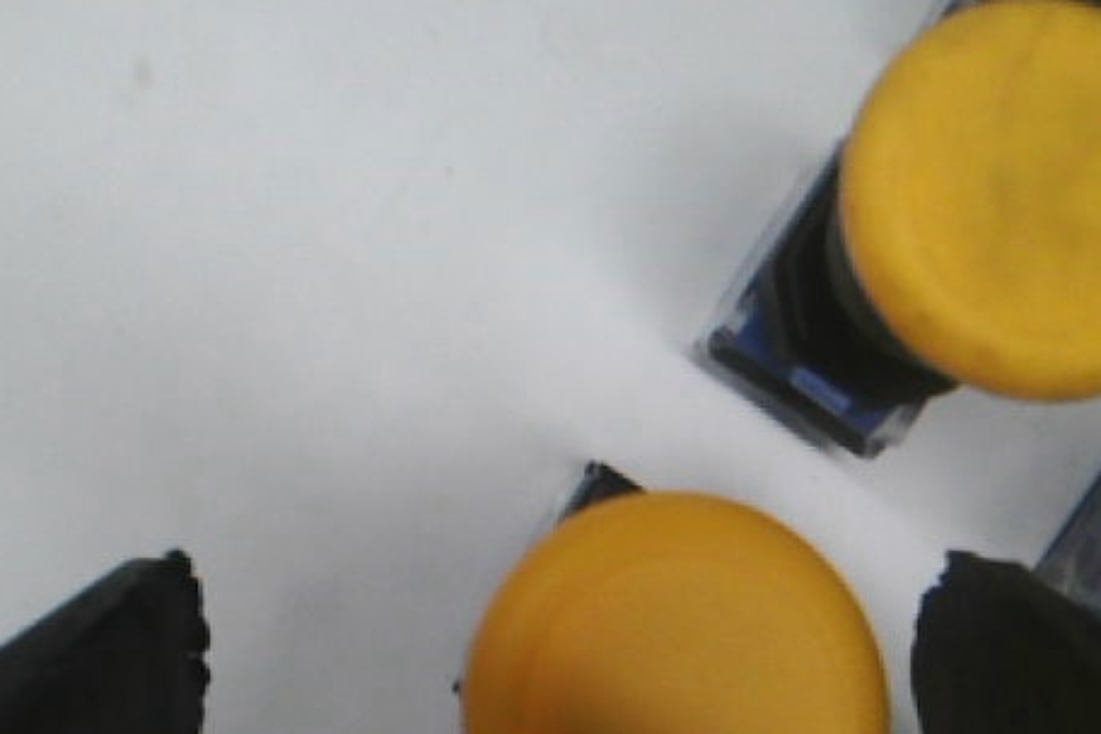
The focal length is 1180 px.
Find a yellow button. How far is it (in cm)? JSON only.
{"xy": [674, 694], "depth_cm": 10.4}
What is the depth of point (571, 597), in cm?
10.4
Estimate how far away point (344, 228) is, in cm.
18.2
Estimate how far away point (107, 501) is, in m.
0.175
